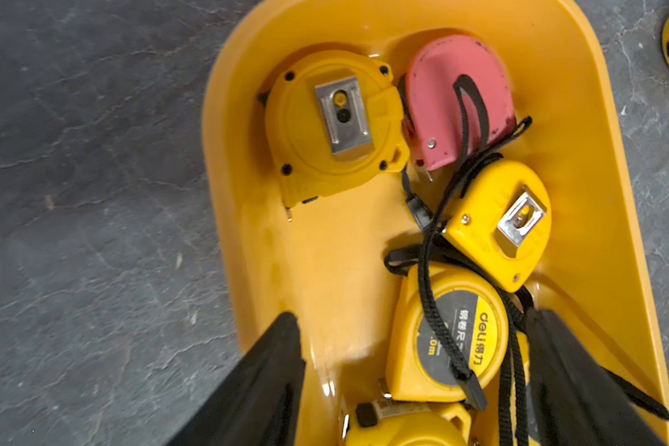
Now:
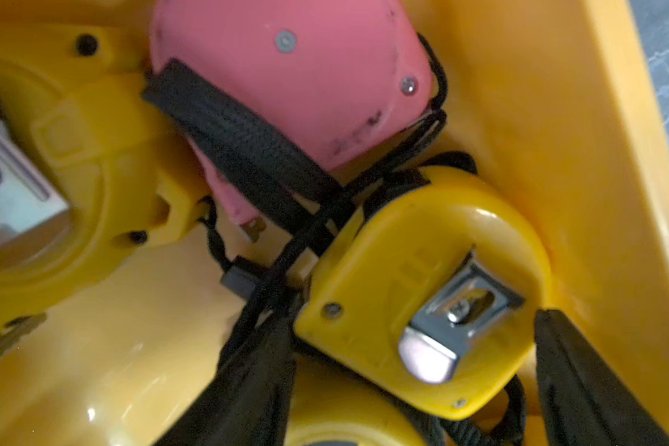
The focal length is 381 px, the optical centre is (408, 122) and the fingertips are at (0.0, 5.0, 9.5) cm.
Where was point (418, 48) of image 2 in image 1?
[512, 105]
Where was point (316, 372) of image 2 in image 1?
[446, 259]
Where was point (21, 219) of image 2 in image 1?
[352, 141]
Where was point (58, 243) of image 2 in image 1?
[363, 157]
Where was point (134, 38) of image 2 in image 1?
[393, 73]
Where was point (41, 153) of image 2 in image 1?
[368, 112]
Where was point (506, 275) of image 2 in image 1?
[539, 202]
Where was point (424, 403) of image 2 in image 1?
[501, 277]
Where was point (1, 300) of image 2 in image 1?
[320, 182]
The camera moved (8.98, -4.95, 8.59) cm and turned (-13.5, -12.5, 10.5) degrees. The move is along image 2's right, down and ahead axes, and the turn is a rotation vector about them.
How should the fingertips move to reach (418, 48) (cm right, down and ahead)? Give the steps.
Match in image 1: (512, 105)
Lens distortion: small
Without the rotation = (512, 105) rotated by (13.5, 12.5, -10.5) degrees = (602, -24)
Disparity in x = 602 - 418 = 184 px
Pixels from centre = 602 - 408 = 194 px
Depth = (focal length * move right - pixels from centre * move ahead) / disparity = (381 * 8.98 - 194 * 8.59) / 184 = (3421.38 - 1666.46) / 184 = 1754.92 / 184 = 9.5 cm
Right of the camera ~ 0.2 cm
Down from the camera ~ -1.7 cm
From the fingertips = (right, down, depth) - fingertips = (0.2, -1.7, 9.5) - (0.0, 5.0, 9.5) = (0.2, -6.7, 0.0) cm
Between the fingers? no
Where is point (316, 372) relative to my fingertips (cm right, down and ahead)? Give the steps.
Match in image 1: (446, 259)
Lens distortion: small
Without the rotation = (446, 259) rotated by (13.5, 12.5, -10.5) degrees = (545, 152)
Disparity in x = 545 - 316 = 229 px
Pixels from centre = 545 - 408 = 137 px
Depth = (focal length * move right - pixels from centre * move ahead) / disparity = (381 * 8.98 - 137 * 8.59) / 229 = (3421.38 - 1176.83) / 229 = 2244.55 / 229 = 9.8 cm
Right of the camera ~ -2.4 cm
Down from the camera ~ 6.0 cm
From the fingertips = (right, down, depth) - fingertips = (-2.4, 6.0, 9.8) - (0.0, 5.0, 9.5) = (-2.4, 1.0, 0.3) cm
Between the fingers? maybe
